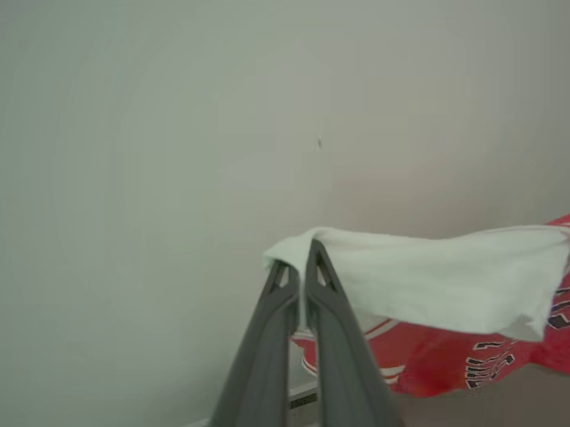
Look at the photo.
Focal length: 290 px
Operator: Give an estimate of the distance between the pale wall at (152,119) and the spot at pixel (69,178).
Robot: Approximately 12.3 centimetres.
Operator: Give an estimate of the distance between the spot at pixel (568,85) and the spot at pixel (276,105).
Robot: Approximately 43.2 centimetres.
Operator: Give an estimate of the distance between the spot at pixel (502,43) and the spot at pixel (274,123).
Robot: Approximately 31.5 centimetres.
Operator: Give an estimate of the distance between the spot at pixel (230,34) and the spot at pixel (27,223).
Robot: Approximately 33.0 centimetres.
Operator: The pale wall at (152,119) is less than 20 centimetres from camera, true? (Y/N)
Robot: N.
Operator: Give the depth of the spot at pixel (502,43) relative to the camera.
Robot: Approximately 36.1 centimetres.
Operator: Is distance camera to the spot at pixel (27,223) smaller than 20 centimetres? (Y/N)
Robot: N.
